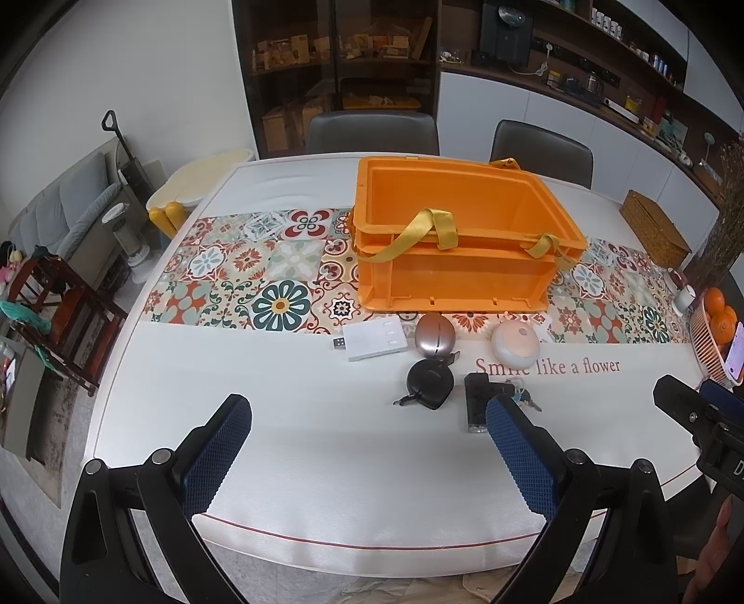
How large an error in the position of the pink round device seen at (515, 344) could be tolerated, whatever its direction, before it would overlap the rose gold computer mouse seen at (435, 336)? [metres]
0.052
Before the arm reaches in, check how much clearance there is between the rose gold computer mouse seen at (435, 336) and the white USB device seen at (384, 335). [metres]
0.012
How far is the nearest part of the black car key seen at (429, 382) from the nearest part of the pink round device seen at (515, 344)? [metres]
0.049
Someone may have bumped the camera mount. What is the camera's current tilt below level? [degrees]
52
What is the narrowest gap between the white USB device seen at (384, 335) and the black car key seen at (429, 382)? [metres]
0.029
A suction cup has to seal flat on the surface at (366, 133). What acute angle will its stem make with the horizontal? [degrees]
22
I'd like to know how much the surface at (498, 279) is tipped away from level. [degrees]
89
